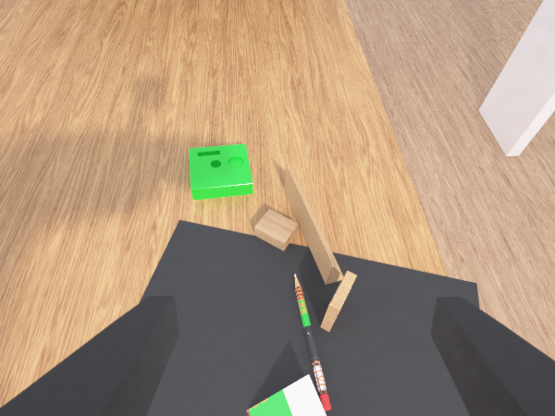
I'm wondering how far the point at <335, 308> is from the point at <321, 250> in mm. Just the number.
78

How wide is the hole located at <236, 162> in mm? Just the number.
21

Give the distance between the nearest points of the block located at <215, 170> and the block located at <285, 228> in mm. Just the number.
43

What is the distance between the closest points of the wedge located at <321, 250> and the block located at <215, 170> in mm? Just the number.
41

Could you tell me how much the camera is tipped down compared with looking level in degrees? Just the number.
53

